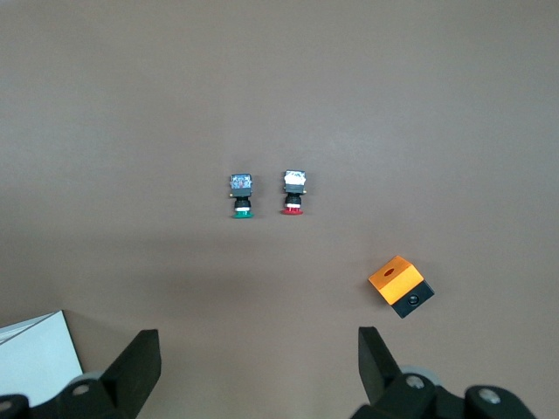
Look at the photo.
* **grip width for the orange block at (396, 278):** 7.1 centimetres
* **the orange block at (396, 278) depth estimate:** 56.4 centimetres
